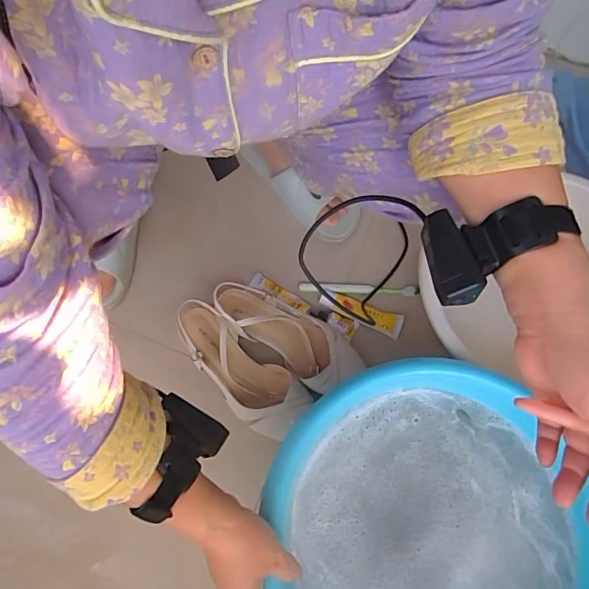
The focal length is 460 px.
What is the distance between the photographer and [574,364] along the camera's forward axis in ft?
0.927

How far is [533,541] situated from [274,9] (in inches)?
22.76

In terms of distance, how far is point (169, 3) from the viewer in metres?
0.189

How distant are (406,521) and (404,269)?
0.359m

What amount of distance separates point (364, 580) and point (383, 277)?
0.404 metres

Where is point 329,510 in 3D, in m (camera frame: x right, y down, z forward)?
(0.039, 0.240, 0.511)

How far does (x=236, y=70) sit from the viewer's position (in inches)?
10.85

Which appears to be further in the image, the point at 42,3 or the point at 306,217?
the point at 306,217

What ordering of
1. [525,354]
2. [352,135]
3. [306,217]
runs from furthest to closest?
1. [306,217]
2. [352,135]
3. [525,354]

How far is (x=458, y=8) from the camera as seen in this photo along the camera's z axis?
281mm

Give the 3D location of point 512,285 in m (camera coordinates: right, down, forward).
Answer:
(0.153, -0.006, 0.320)

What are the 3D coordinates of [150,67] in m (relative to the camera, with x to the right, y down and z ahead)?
(-0.071, -0.112, 0.222)

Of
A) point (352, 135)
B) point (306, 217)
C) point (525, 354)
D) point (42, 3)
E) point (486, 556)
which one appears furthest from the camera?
point (306, 217)

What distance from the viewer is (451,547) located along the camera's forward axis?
1.651ft

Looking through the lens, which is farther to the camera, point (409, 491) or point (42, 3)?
point (409, 491)

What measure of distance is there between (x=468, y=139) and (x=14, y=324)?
31.8cm

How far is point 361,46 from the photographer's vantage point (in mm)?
259

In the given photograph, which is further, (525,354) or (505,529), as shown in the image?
(505,529)

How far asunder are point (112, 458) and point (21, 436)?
0.062m

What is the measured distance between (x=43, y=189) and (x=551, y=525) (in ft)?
1.969

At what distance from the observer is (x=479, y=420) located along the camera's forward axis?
0.549 m

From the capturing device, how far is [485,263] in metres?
0.328

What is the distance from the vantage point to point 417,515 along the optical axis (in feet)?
1.690
